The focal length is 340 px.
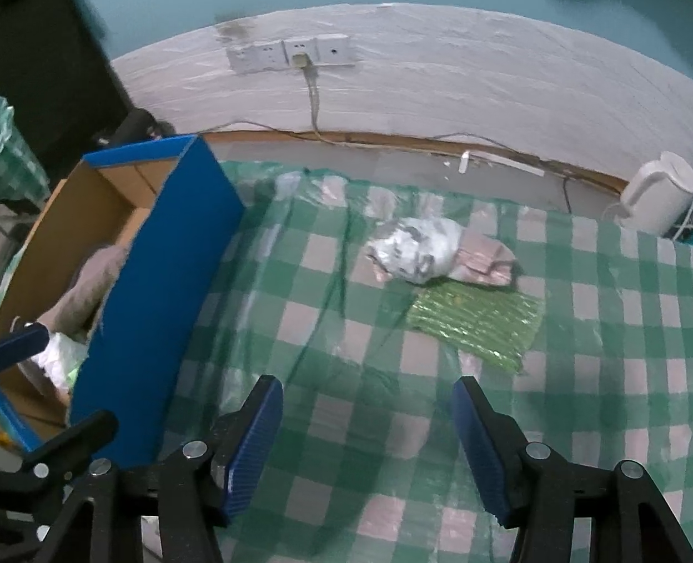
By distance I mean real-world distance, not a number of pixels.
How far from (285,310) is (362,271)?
7.5 cm

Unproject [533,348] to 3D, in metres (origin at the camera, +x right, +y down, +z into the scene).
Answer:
(0.158, 0.056, 0.257)

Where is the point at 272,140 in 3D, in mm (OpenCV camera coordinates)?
(-232, -435, 984)

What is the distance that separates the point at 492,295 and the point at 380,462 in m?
0.162

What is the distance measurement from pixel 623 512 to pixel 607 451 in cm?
24.7

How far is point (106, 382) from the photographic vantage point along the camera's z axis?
196mm

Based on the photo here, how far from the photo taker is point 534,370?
24.9 cm

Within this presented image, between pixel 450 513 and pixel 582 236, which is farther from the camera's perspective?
pixel 582 236

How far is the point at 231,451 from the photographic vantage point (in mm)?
74

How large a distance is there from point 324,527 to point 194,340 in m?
0.199

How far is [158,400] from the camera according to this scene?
0.846 feet

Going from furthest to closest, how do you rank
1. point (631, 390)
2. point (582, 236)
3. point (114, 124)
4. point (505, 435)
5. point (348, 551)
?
point (114, 124)
point (582, 236)
point (631, 390)
point (348, 551)
point (505, 435)

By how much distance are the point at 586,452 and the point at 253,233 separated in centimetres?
36.8

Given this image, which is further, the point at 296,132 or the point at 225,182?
the point at 296,132

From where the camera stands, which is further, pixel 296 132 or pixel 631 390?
pixel 296 132

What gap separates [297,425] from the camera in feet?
0.809

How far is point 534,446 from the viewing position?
0.068 meters

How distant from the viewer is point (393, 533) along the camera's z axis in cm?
20.1

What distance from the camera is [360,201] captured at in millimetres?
322

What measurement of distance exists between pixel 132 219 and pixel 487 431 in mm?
478

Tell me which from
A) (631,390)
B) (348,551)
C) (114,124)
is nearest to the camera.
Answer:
(348,551)

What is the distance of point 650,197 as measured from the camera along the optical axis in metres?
0.510

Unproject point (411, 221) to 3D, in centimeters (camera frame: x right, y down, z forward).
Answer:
(5.2, -4.9, 27.1)
